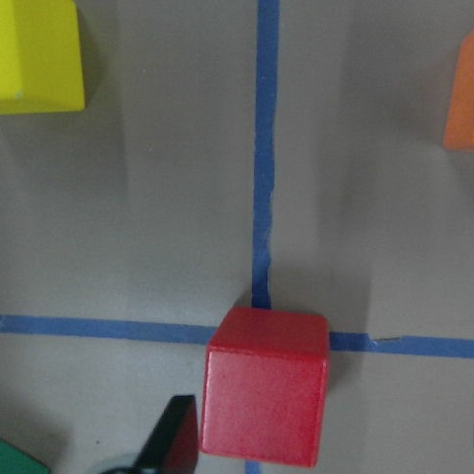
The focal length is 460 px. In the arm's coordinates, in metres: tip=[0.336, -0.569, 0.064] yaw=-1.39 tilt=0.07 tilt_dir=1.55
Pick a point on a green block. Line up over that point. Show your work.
Green block: at (2, 458)
Going straight down, the gripper lands at: (332, 374)
Offset right in the image ≈ -0.177 m
Offset up in the image ≈ -0.064 m
Image right, in the arm's axes = (cos(yaw), sin(yaw)) = (cos(-1.39), sin(-1.39)) = (0.180, -0.984)
Image up, in the arm's axes = (-sin(yaw), cos(yaw)) = (0.984, 0.180)
Move = offset right × image right + offset up × image up = -0.177 × (0.180, -0.984) + (-0.064) × (0.984, 0.180) = (-0.095, 0.163) m
Goal = tip + move = (0.336, -0.569) + (-0.095, 0.163) = (0.241, -0.406) m
Length of the move = √((-0.095)² + 0.163²) = 0.189 m
Lined up before moving (within 0.02 m)? 0.189 ≥ 0.02, so no
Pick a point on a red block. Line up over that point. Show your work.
Red block: at (268, 355)
Going straight down, the gripper lands at: (332, 374)
Offset right in the image ≈ -0.026 m
Offset up in the image ≈ 0.009 m
Image right, in the arm's axes = (cos(yaw), sin(yaw)) = (cos(-1.39), sin(-1.39)) = (0.180, -0.984)
Image up, in the arm's axes = (-sin(yaw), cos(yaw)) = (0.984, 0.180)
Move = offset right × image right + offset up × image up = -0.026 × (0.180, -0.984) + 0.009 × (0.984, 0.180) = (0.004, 0.027) m
Goal = tip + move = (0.336, -0.569) + (0.004, 0.027) = (0.340, -0.542) m
Length of the move = √(0.004² + 0.027²) = 0.027 m
Lined up before moving (within 0.02 m)? 0.027 ≥ 0.02, so no
